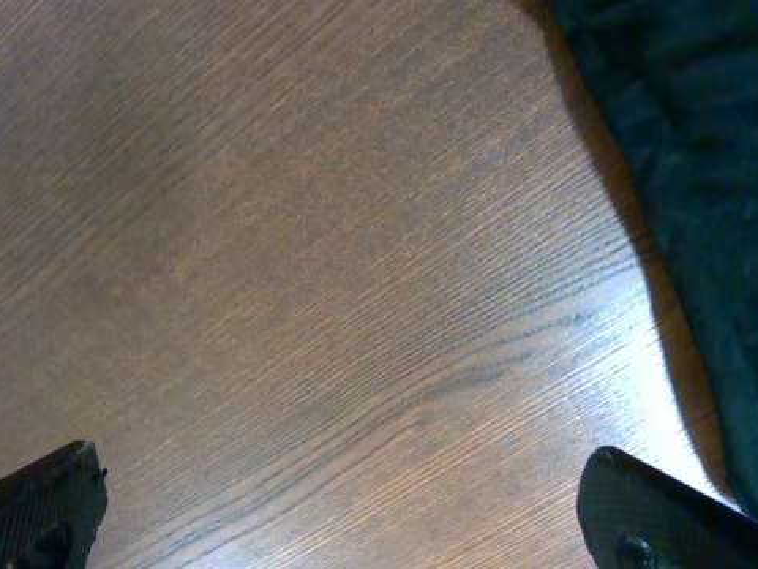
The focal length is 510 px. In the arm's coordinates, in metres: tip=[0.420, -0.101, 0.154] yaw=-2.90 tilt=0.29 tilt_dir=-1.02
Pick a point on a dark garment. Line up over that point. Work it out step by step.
Dark garment: pixel (719, 76)
Where the gripper would land: (371, 301)
Offset right in the picture ≈ 0.137 m
Offset up in the picture ≈ 0.100 m
Picture right, in the arm's axes = (cos(yaw), sin(yaw)) = (cos(-2.90), sin(-2.90)) = (-0.971, -0.239)
Picture up, in the arm's axes = (-sin(yaw), cos(yaw)) = (0.239, -0.971)
Move = offset right × picture right + offset up × picture up = 0.137 × (-0.971, -0.239) + 0.100 × (0.239, -0.971) = (-0.109, -0.130) m
Goal = tip + move = (0.420, -0.101) + (-0.109, -0.130) = (0.311, -0.231) m
Length of the move = √((-0.109)² + (-0.130)²) = 0.170 m
Already lined up (within 0.02 m)? 0.170 ≥ 0.02, so no
